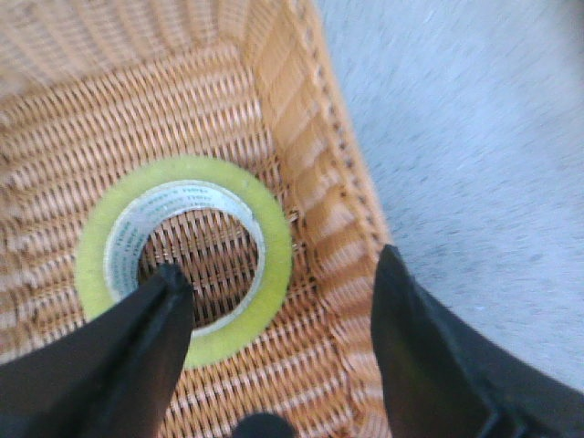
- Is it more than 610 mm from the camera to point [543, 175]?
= no
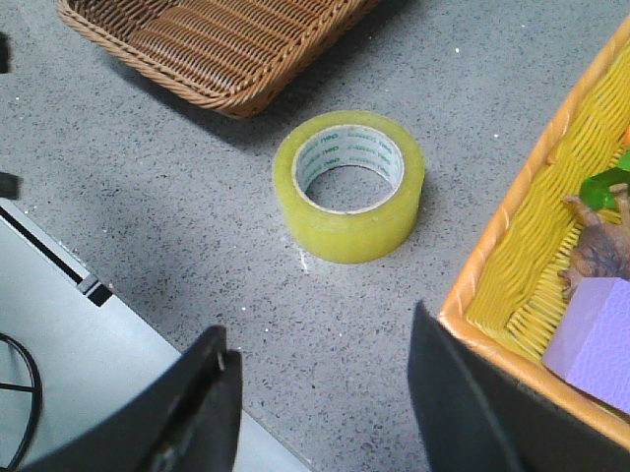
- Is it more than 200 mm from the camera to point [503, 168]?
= yes
